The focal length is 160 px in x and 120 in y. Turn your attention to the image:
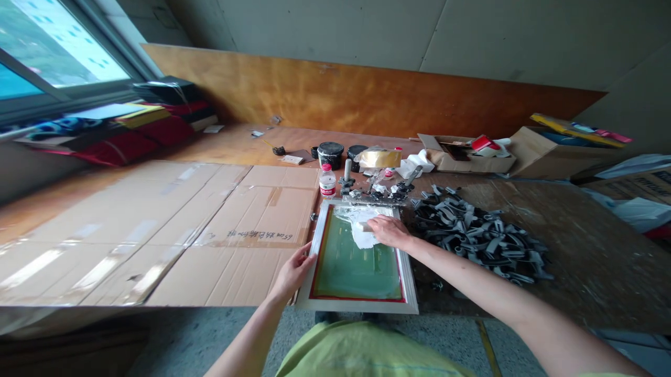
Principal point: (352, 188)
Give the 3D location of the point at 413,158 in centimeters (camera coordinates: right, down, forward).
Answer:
(33.8, -22.1, 91.1)

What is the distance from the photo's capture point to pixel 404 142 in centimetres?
116.0

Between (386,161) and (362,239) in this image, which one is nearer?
(386,161)

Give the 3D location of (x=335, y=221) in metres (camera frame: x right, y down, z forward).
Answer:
(-0.054, 0.135, 0.502)

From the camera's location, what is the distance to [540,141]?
0.798m

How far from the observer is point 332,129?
3.898 ft

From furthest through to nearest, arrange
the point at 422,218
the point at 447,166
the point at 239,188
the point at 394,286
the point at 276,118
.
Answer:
the point at 276,118 → the point at 447,166 → the point at 239,188 → the point at 422,218 → the point at 394,286

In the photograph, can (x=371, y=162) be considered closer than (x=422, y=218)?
Yes

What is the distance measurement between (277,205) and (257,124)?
3.145 ft

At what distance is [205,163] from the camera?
0.778 metres

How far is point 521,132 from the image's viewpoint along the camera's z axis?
2.896 feet

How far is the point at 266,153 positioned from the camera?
0.936 m

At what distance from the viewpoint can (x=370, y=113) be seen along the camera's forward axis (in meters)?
1.071

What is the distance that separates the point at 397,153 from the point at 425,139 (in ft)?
1.847

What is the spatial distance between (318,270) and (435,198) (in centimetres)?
61.2

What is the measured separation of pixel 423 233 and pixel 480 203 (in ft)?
1.385

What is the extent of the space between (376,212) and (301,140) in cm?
81.8

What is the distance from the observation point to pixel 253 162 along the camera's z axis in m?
0.840

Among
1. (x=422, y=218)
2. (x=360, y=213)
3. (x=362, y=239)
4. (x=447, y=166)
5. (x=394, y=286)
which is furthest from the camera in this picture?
(x=447, y=166)

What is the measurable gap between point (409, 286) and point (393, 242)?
13.7 centimetres

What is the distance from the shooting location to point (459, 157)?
0.730 meters

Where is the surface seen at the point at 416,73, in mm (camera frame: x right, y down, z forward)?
(325, -781, 839)

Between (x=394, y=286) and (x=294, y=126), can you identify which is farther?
(x=294, y=126)
